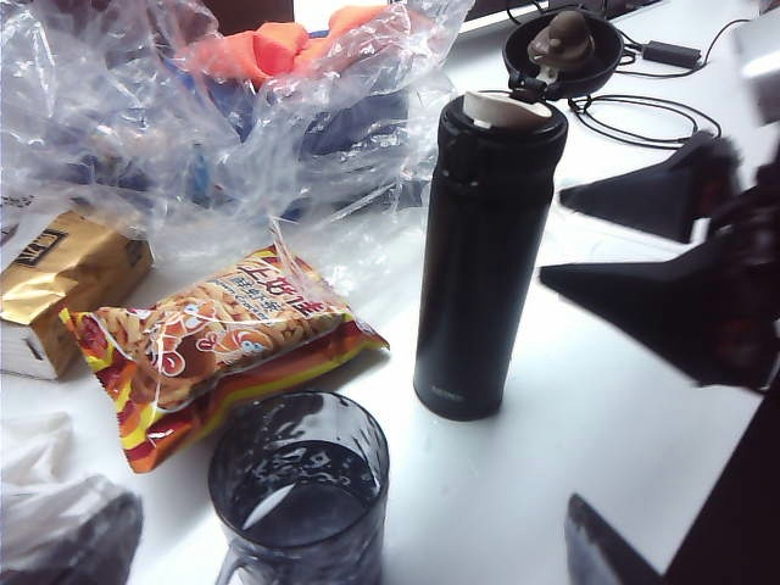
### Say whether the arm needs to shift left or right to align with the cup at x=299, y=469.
Pretty sure it's left.

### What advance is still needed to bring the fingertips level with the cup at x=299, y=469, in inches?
Still 5.7 in.

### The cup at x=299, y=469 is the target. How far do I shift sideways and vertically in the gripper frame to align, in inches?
It's 1.8 in to the left and 5.6 in down.

